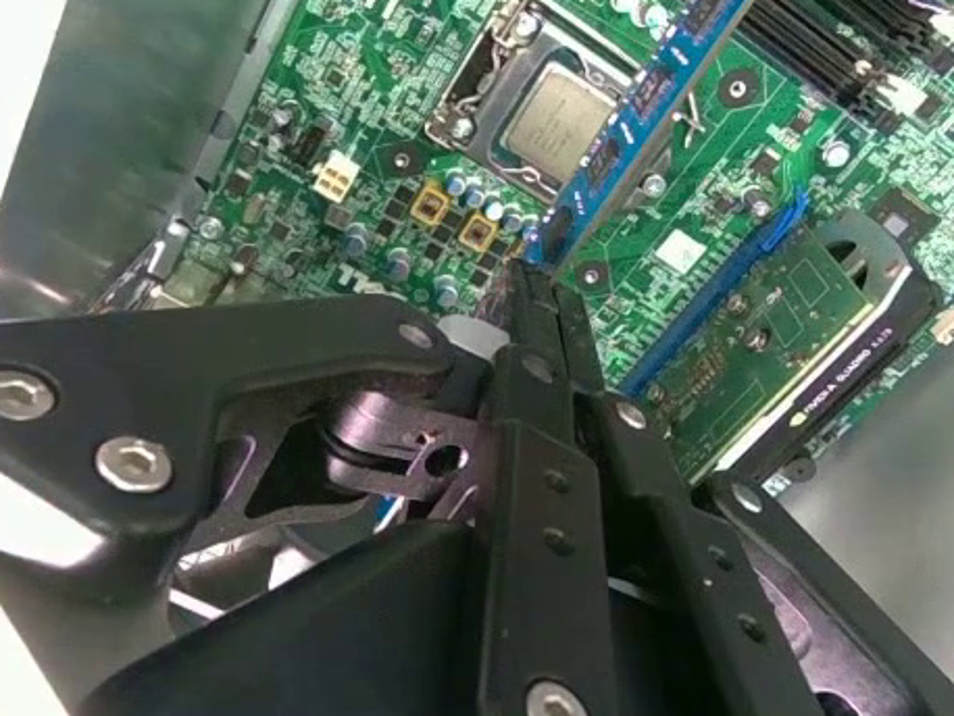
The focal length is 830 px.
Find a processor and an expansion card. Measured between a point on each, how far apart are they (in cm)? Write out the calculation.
Processor: pixel (557, 125), depth ≈ 25.2 cm
Expansion card: pixel (809, 323), depth ≈ 22.5 cm
Difference in the image plane ≈ 9.1 cm
Depth difference = 25.2 − 22.5 = 2.7 cm
Distance = √(difference in the image plane² + depth difference²) = √(9.1² + 2.7²) = 9.5 cm
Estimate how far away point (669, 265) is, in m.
0.28
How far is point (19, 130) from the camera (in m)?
0.12
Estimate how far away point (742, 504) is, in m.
0.12
